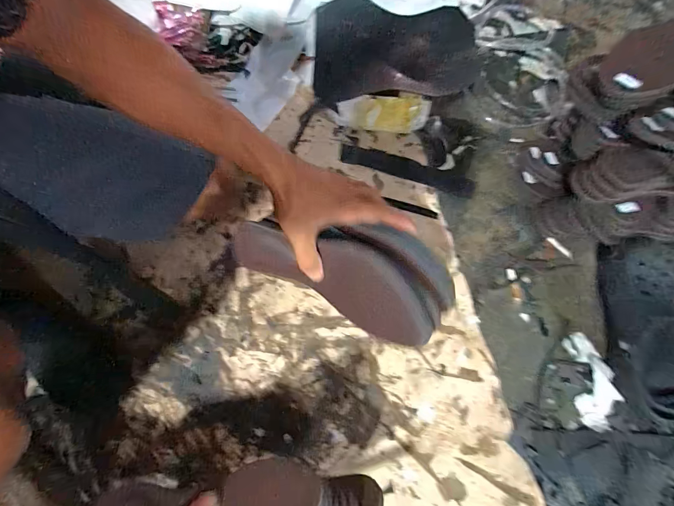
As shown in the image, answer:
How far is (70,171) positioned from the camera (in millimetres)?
388

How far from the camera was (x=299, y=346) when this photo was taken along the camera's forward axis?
50.6 cm

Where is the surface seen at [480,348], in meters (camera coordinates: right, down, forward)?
(0.224, 0.149, 0.513)

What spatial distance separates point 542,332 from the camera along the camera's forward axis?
0.52 m

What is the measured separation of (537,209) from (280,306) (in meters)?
0.48

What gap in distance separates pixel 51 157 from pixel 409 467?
60.8cm

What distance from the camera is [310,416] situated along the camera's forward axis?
1.582 ft

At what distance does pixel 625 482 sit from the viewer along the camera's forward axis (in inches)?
18.18

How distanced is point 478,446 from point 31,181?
671 millimetres

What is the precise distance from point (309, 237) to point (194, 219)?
31.0 cm

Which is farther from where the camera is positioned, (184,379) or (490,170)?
(490,170)

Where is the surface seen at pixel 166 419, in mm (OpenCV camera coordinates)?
(-247, 239, 466)

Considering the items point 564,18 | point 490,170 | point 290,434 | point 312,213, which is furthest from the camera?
point 564,18

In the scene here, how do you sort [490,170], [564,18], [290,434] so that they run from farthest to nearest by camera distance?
[564,18] > [490,170] > [290,434]

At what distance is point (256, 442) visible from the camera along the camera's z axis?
46.8 cm

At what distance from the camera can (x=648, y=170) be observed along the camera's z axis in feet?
1.42

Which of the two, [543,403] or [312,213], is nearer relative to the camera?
[312,213]

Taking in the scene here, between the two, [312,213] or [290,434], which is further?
[290,434]

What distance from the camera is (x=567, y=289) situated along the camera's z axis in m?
0.54

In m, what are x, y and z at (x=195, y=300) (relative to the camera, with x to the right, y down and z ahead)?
(-0.229, 0.076, 0.523)

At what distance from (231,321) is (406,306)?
296 mm

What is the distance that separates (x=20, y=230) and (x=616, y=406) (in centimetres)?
83.1

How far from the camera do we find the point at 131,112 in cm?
30.5
